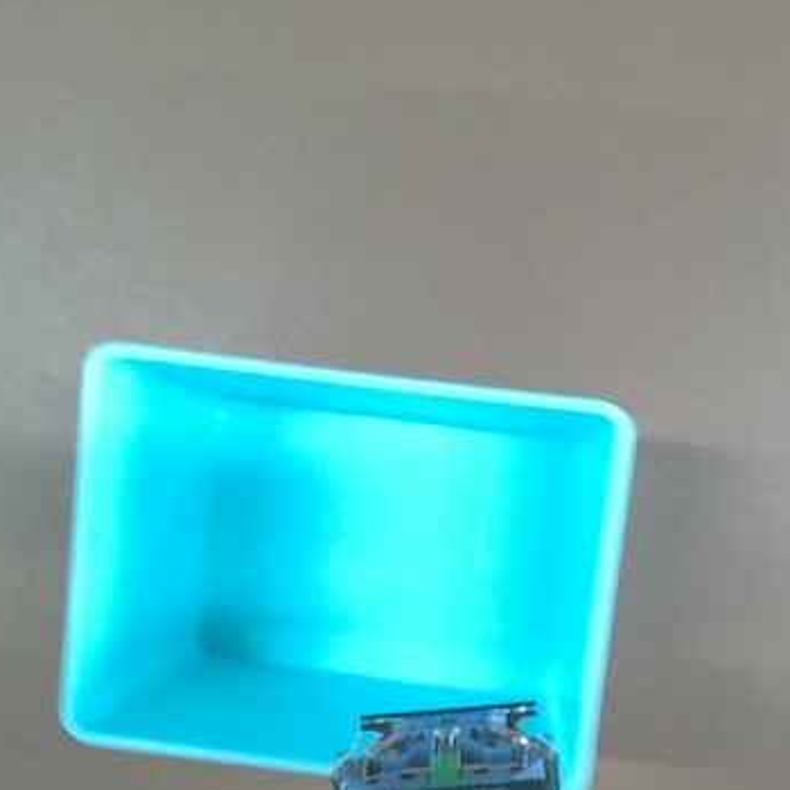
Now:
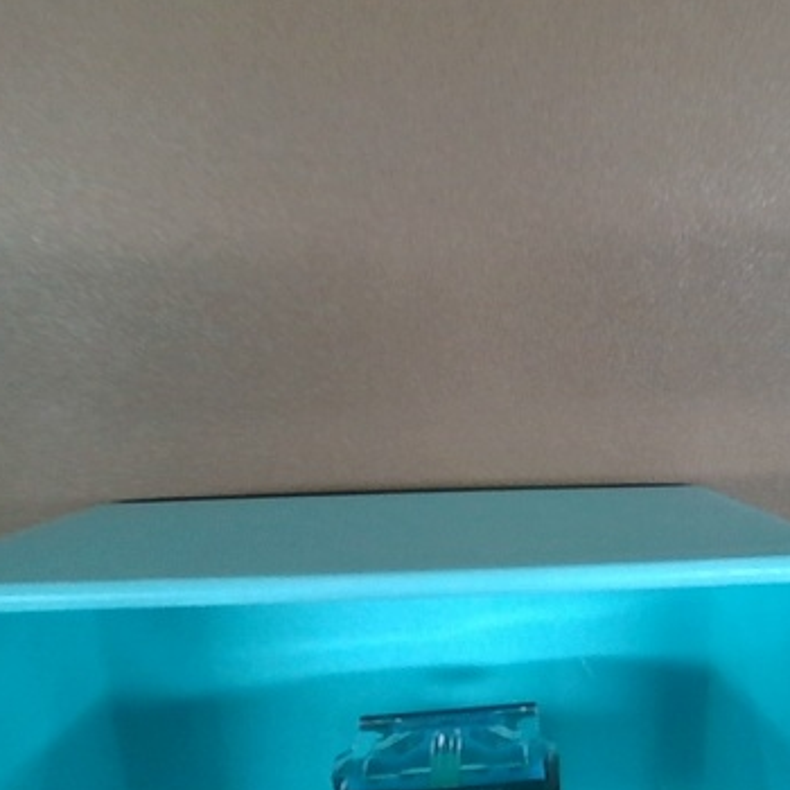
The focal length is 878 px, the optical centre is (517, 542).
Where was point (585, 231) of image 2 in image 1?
[524, 276]
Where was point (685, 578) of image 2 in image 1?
[506, 395]
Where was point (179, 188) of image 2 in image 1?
[309, 223]
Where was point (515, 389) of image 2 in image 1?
[473, 358]
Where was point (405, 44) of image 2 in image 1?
[441, 167]
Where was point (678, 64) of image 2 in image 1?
[584, 196]
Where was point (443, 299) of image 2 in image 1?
[440, 301]
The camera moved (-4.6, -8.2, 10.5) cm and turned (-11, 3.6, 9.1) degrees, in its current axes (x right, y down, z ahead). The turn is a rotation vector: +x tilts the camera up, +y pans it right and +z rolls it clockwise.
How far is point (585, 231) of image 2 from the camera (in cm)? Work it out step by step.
Match in image 1: (524, 276)
Lens distortion: small
Without the rotation = (524, 276) rotated by (11, -3.6, -9.1) degrees = (407, 85)
Shift in x = 407 - 585 = -178 px
Pixels from centre = 407 - 517 = -110 px
Depth = (focal length · move right - pixels from centre · move ahead) / shift = (878 · (-4.6) - (-110) · 10.5) / (-178) = (-4038.8 - (-1155)) / (-178) = -2883.8 / (-178) = 16.2 cm
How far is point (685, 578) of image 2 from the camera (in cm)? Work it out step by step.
Match in image 1: (506, 395)
Lens distortion: small
Without the rotation = (506, 395) rotated by (11, -3.6, -9.1) degrees = (410, 222)
Shift in y = 222 - 578 = -356 px
Pixels from centre = 222 - 542 = -320 px
Depth = (focal length · move down - pixels from centre · move ahead) / shift = (878 · (-8.2) - (-320) · 10.5) / (-356) = (-7199.6 - (-3360)) / (-356) = -3839.6 / (-356) = 10.8 cm
